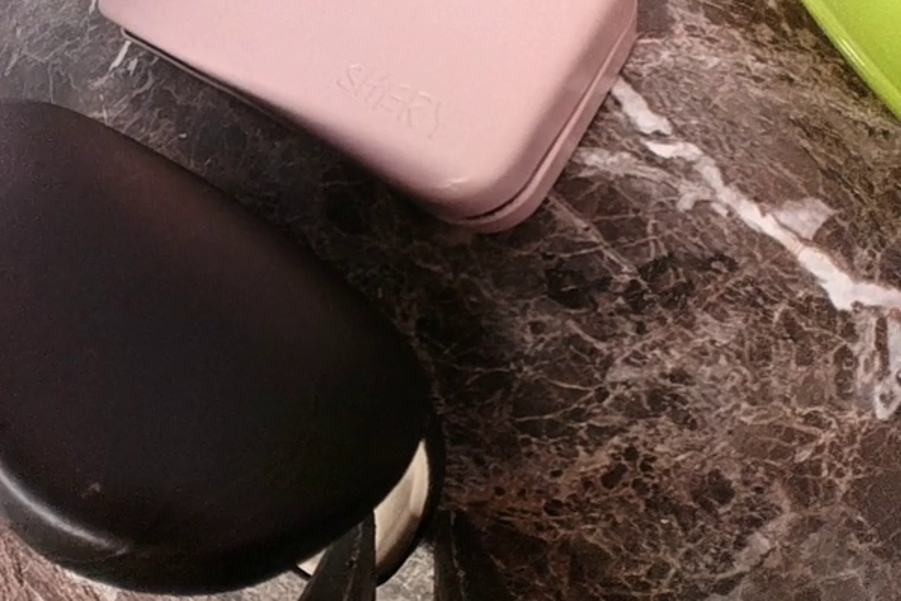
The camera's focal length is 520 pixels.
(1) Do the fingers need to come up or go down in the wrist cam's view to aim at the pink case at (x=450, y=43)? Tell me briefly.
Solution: Shift up, then it points at the pink case.
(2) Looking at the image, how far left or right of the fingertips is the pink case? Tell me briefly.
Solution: Maybe 0.3 inches right.
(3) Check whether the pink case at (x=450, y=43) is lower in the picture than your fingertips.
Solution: No.
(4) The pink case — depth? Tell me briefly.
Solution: Its depth is about 3.3 inches.
